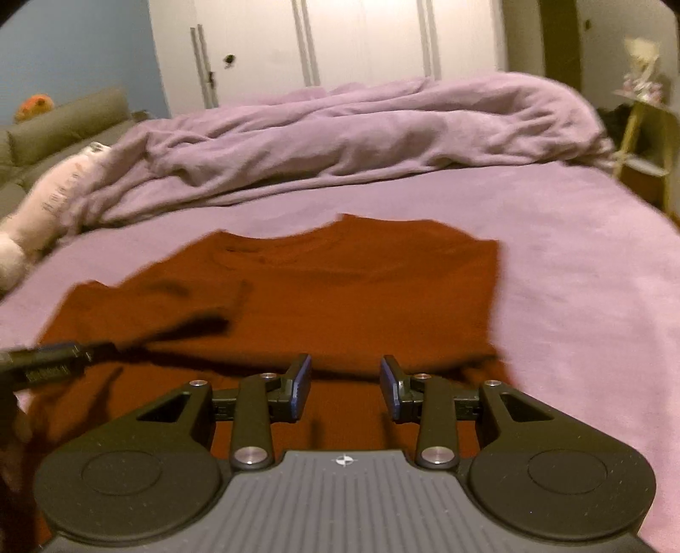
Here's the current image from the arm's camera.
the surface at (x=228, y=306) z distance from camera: 265mm
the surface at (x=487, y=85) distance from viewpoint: 541mm
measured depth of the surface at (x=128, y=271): 422mm
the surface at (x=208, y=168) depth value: 566mm
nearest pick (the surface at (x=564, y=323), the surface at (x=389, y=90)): The surface at (x=564, y=323)
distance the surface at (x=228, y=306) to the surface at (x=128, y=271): 293mm
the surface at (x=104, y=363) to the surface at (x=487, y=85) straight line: 814mm
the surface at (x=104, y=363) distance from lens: 234mm
